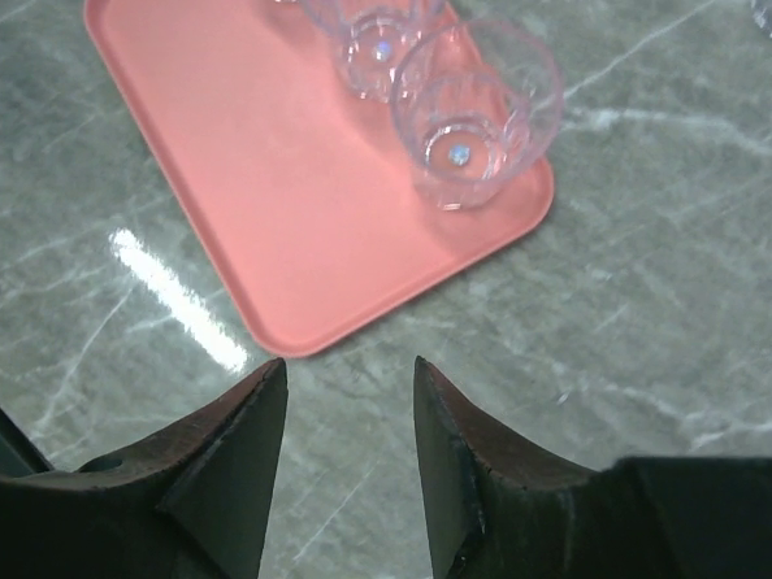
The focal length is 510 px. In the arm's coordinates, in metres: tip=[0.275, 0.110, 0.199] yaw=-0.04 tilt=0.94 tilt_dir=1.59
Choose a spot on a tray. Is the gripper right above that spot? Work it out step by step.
Tray: pixel (285, 169)
Going straight down, the gripper lands at: (385, 355)
Offset right in the picture ~ -0.068 m
Offset up in the picture ~ 0.125 m
Picture right, in the arm's axes = (cos(yaw), sin(yaw)) = (cos(-0.04), sin(-0.04)) = (0.999, -0.040)
Picture up, in the arm's axes = (-sin(yaw), cos(yaw)) = (0.040, 0.999)
Move = offset right * picture right + offset up * picture up = -0.068 * (0.999, -0.040) + 0.125 * (0.040, 0.999) = (-0.063, 0.128) m
New position = tip + move = (0.275, 0.110) + (-0.063, 0.128) = (0.212, 0.238) m
Length of the move = sqrt((-0.063)**2 + 0.128**2) = 0.143 m
Lined up (within 0.02 m)? 0.143 >= 0.02, so no
